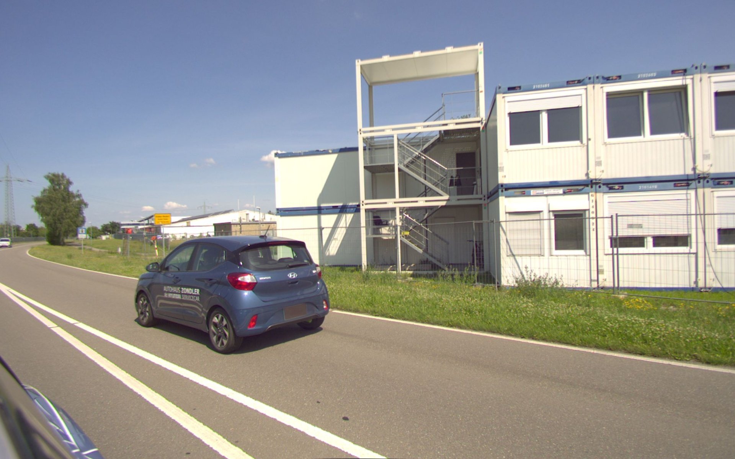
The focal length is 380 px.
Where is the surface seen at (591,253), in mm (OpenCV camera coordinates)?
(6101, 654, 10155)

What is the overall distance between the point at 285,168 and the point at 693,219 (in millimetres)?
15351

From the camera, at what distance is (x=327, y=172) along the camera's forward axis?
18.2 metres

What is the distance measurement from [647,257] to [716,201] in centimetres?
205

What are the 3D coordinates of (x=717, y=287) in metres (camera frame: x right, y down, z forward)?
(8.87, 1.45, 9.52)

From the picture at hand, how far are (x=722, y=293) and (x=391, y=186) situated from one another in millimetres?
11596

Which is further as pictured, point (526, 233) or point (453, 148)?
point (453, 148)

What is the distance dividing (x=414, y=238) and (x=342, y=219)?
3.49m

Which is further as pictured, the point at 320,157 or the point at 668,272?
the point at 320,157

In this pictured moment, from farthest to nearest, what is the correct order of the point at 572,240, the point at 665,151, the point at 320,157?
the point at 320,157 > the point at 572,240 > the point at 665,151

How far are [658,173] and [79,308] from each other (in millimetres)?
13955

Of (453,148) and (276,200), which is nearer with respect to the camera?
(453,148)

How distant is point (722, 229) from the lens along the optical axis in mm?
9572

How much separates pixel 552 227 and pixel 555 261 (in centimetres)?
91

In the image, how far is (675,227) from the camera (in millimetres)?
9696

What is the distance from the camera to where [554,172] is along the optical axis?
10.4 meters

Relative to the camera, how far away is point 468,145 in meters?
16.7

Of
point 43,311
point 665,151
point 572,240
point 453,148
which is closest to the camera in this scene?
point 43,311

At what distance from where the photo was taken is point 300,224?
18571 millimetres

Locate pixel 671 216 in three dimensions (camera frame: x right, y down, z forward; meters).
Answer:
(7.89, -0.29, 9.73)

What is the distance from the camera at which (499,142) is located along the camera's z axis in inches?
419

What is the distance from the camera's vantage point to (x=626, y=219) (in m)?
9.98

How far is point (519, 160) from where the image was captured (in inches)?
416
